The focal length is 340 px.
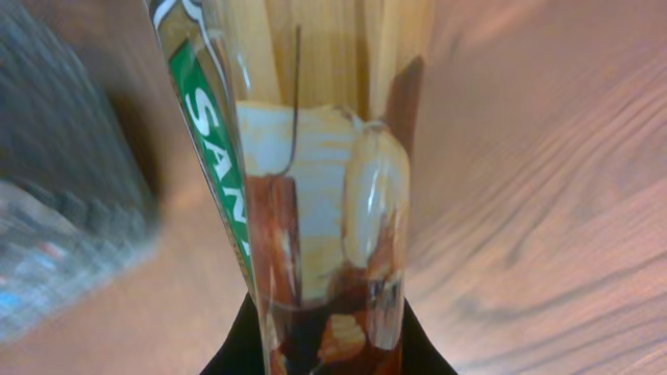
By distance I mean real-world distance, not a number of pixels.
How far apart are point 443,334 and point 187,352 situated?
0.695ft

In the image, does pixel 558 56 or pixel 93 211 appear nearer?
pixel 93 211

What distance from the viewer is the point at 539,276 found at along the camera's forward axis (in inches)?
10.43

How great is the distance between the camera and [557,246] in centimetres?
26.8

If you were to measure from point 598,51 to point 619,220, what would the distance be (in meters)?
0.15

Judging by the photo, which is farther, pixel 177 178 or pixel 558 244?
pixel 177 178

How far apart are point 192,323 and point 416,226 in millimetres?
207

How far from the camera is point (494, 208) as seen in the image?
27.9cm

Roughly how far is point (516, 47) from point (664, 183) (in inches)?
6.40

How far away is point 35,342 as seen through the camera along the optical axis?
29.8 centimetres

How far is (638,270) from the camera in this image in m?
0.26

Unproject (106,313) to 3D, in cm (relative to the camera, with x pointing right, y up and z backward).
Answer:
(-19.8, -11.3, -29.7)

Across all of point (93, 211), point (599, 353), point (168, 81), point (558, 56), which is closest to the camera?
point (93, 211)

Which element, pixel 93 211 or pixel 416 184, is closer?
pixel 93 211

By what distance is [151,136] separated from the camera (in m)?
0.33

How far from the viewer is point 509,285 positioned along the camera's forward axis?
0.27 meters

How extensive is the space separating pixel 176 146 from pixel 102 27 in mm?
170

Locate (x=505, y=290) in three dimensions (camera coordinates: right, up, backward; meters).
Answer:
(0.139, -0.082, -0.266)

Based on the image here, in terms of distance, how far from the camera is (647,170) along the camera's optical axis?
0.27 m

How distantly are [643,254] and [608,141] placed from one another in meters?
0.09

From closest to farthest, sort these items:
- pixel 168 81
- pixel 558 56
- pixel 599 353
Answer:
pixel 599 353 < pixel 558 56 < pixel 168 81

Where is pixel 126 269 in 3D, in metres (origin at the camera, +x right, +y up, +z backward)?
(-0.179, -0.073, -0.294)

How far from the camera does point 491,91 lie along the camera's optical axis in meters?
0.30
